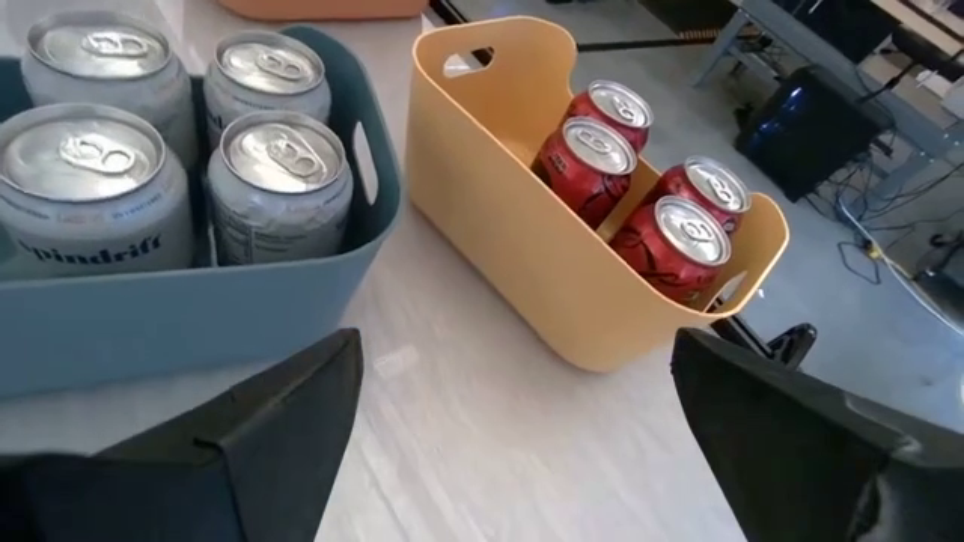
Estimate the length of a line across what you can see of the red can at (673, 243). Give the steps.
Physical size: about 6.4 cm
Edge pixels: (635, 209), (714, 279)
Size in pixels = sqrt((714 - 635)^2 + (279 - 209)^2) = 106 px
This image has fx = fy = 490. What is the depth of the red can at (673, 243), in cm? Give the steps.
Distance from the camera = focal length * physical size / size in pixels = 490 * 6.4 / 106 = 29.6 cm
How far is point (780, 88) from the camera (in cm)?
257.7
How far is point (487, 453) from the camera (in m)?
0.308
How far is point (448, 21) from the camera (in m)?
0.610
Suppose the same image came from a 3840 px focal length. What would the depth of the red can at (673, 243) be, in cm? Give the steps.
Distance from the camera = focal length * physical size / size in pixels = 3840 * 6.4 / 106 = 231.8 cm
